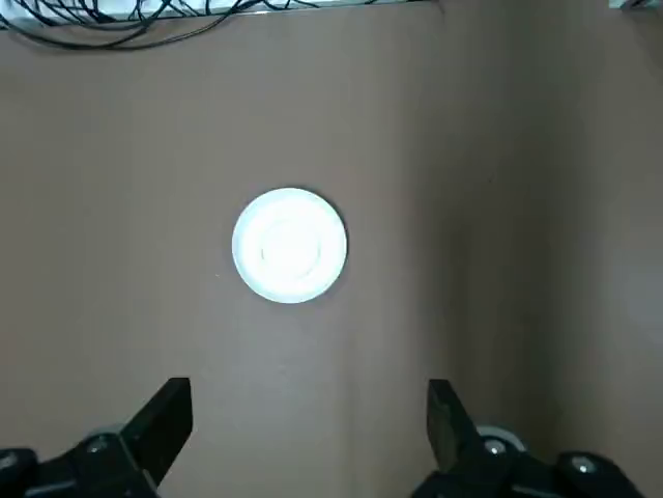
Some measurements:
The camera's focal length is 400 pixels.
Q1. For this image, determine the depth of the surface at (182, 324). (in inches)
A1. About 26.6 inches

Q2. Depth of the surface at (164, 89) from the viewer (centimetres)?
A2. About 67.2 centimetres

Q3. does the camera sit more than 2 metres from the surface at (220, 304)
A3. No

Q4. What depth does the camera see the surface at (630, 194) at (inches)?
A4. About 25.0 inches

